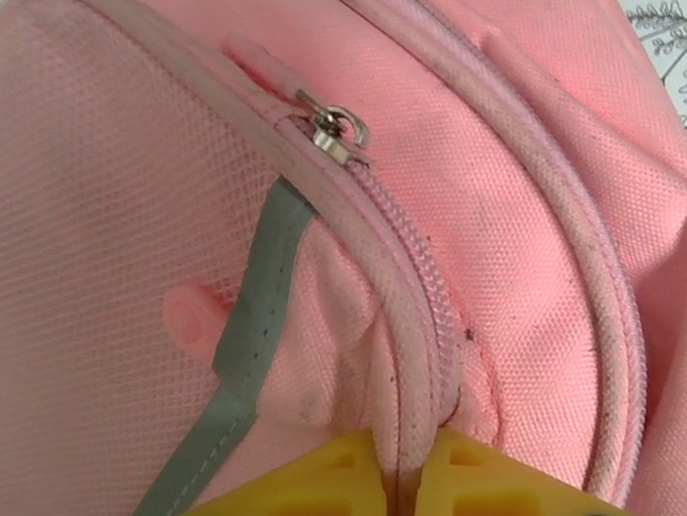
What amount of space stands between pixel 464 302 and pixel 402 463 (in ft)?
0.10

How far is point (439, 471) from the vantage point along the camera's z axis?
0.07 metres

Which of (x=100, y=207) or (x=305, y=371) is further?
(x=100, y=207)

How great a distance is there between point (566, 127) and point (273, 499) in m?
0.09

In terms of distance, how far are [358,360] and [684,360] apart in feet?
0.22

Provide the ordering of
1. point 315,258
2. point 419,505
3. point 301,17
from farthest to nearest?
point 301,17, point 315,258, point 419,505

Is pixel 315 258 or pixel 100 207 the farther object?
pixel 100 207

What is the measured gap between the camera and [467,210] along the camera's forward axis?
0.10 m

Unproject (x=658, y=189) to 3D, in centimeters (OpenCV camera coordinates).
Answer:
(6.3, -1.4, 10.4)

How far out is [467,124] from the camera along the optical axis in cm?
10.1

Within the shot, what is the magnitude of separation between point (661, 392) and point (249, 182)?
90mm

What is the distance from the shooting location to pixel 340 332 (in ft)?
0.29

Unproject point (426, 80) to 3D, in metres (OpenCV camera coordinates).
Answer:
(0.016, -0.034, 0.105)

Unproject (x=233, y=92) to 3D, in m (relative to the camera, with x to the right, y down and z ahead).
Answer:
(-0.019, -0.029, 0.097)

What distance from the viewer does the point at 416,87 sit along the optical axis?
0.342 ft

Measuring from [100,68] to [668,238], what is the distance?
119mm

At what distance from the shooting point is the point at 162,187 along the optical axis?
0.11 metres

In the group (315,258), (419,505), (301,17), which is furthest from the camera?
(301,17)

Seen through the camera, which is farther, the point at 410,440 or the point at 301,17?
the point at 301,17

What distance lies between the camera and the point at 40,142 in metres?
0.12

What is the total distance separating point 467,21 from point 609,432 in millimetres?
87

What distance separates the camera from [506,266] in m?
0.10

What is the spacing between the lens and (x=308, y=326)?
0.09 meters
